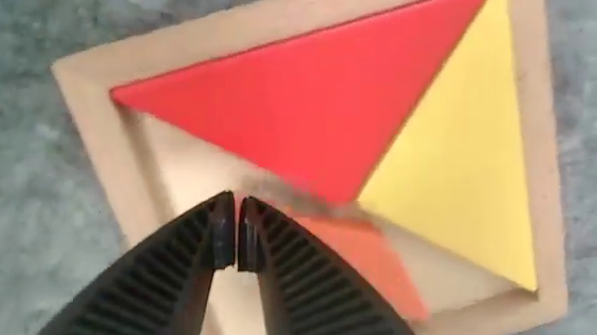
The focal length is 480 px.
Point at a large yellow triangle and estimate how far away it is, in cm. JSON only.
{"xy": [447, 181], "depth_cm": 13.6}
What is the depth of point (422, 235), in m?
0.140
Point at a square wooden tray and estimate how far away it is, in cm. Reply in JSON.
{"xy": [156, 170], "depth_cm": 13.1}
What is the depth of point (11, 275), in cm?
14.0
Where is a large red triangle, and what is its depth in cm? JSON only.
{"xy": [312, 106], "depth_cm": 12.5}
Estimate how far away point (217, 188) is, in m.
0.137
